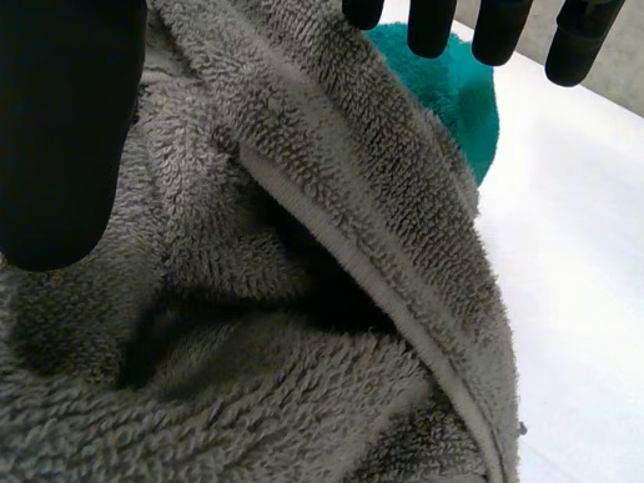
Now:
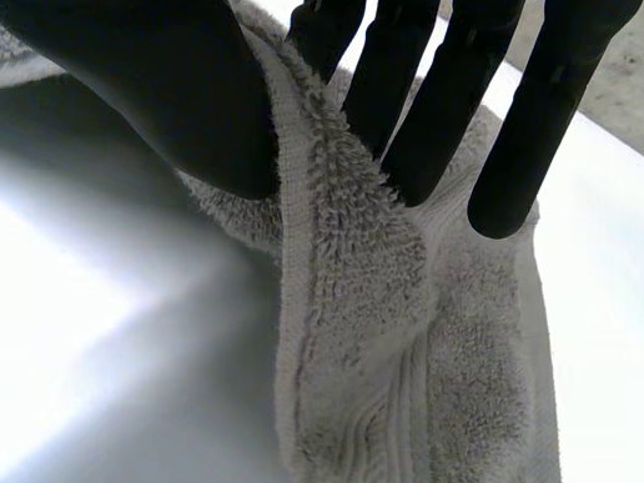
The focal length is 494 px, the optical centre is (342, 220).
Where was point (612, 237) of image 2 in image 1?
[576, 179]
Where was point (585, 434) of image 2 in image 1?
[556, 352]
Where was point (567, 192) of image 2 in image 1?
[531, 143]
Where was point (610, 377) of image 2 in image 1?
[577, 302]
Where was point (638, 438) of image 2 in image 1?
[604, 350]
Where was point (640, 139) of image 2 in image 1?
[602, 82]
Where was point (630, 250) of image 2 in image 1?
[594, 188]
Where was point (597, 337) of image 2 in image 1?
[564, 269]
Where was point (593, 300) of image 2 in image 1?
[559, 237]
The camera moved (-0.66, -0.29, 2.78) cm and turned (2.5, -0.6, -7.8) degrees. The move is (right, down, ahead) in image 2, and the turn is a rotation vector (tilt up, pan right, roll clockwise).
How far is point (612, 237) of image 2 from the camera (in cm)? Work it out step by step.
Match in image 1: (576, 179)
Lens distortion: small
Without the rotation = (576, 179) rotated by (-2.5, 0.6, 7.8) degrees = (584, 233)
Parallax in x = 584 - 612 = -28 px
Pixels from centre = 584 - 342 = 242 px
Depth = (focal length * move right - pixels from centre * move ahead) / parallax = (494 * (-0.66) - 242 * 2.78) / (-28) = (-326.04 - 672.76) / (-28) = -998.8 / (-28) = 35.7 cm
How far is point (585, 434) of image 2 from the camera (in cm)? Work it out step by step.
Match in image 1: (556, 352)
Lens distortion: small
Without the rotation = (556, 352) rotated by (-2.5, 0.6, 7.8) degrees = (543, 405)
Parallax in x = 543 - 585 = -42 px
Pixels from centre = 543 - 342 = 201 px
Depth = (focal length * move right - pixels from centre * move ahead) / parallax = (494 * (-0.66) - 201 * 2.78) / (-42) = (-326.04 - 558.78) / (-42) = -884.82 / (-42) = 21.1 cm
